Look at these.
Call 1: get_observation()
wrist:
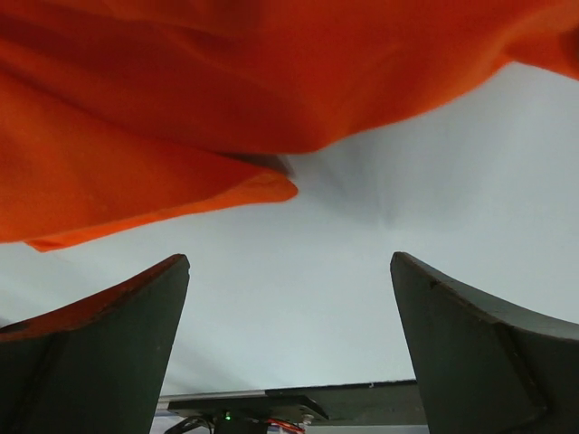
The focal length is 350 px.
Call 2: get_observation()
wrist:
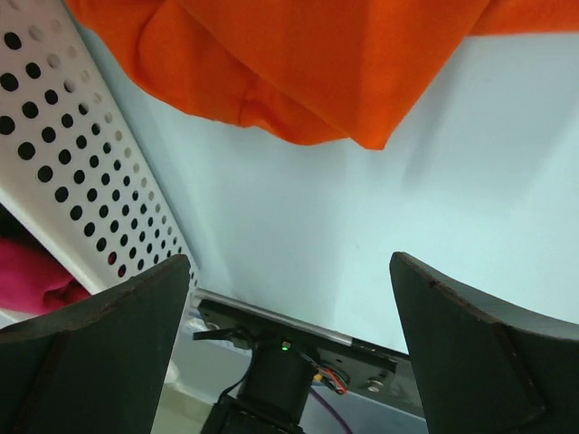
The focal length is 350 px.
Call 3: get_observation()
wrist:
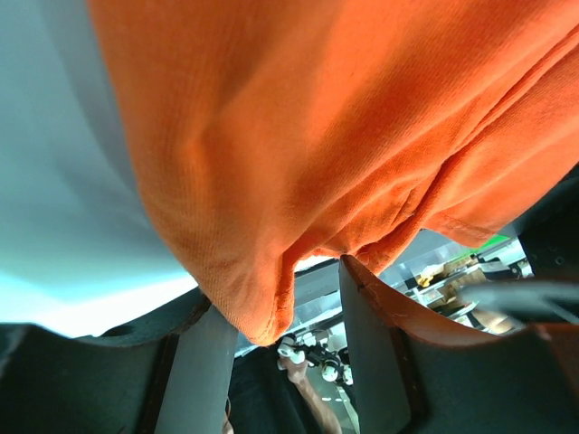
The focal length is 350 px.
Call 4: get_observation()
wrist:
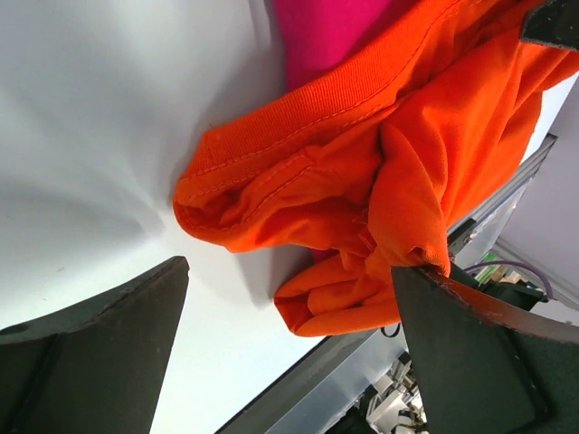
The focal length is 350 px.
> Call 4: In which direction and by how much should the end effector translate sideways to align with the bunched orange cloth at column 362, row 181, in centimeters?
Right by 3.3 cm
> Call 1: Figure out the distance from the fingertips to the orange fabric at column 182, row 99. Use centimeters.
About 7.4 cm
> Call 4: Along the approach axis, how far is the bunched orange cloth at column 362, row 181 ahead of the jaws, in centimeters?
About 3.1 cm
